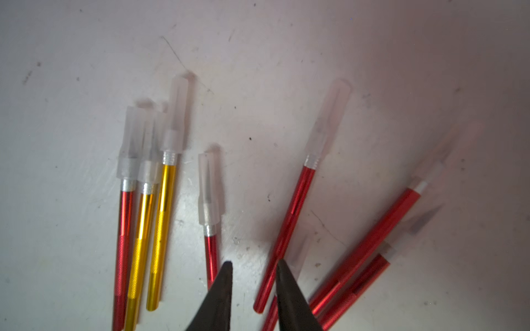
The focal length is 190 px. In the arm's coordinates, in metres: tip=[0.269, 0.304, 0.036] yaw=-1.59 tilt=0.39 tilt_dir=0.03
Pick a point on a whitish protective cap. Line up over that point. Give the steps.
Whitish protective cap: at (135, 115)
Spot straight below the gripper: (258, 244)
Offset right in the picture ≈ -0.077 m
Offset up in the picture ≈ 0.078 m
Picture right, in the arm's axes = (cos(yaw), sin(yaw)) = (cos(-1.59), sin(-1.59)) = (-0.019, -1.000)
Picture up, in the arm's axes = (-sin(yaw), cos(yaw)) = (1.000, -0.019)
Move = offset right × picture right + offset up × picture up = -0.077 × (-0.019, -1.000) + 0.078 × (1.000, -0.019) = (0.079, 0.076) m
Target = tip + move = (0.269, 0.304) + (0.079, 0.076) = (0.348, 0.380) m
Length of the move = √(0.079² + 0.076²) = 0.110 m
Lined up already (within 0.02 m)? 0.110 ≥ 0.02, so no
